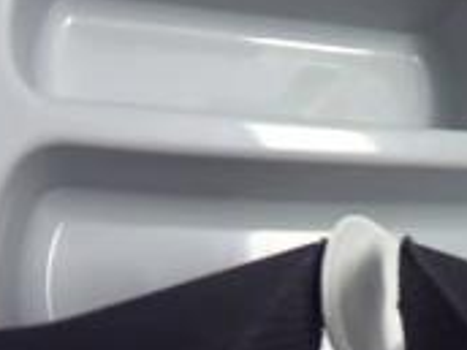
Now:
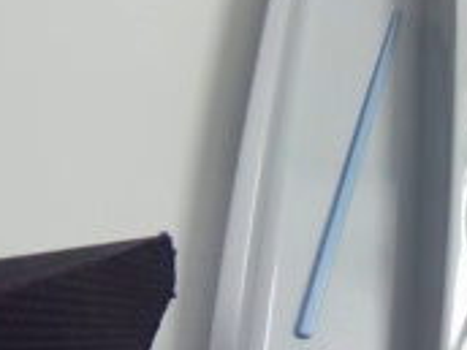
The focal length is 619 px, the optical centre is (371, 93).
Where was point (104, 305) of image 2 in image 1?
on the gripper
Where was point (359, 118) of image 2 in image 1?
out of view
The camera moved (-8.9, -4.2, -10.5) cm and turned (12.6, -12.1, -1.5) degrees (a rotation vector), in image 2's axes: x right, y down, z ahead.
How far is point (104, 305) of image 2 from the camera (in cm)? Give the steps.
Same point in image 1: it moves with the camera, so can't triangulate
Depth: about 7.7 cm
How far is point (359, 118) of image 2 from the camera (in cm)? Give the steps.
Same point in image 1: out of view, so can't triangulate
Depth: about 29.6 cm
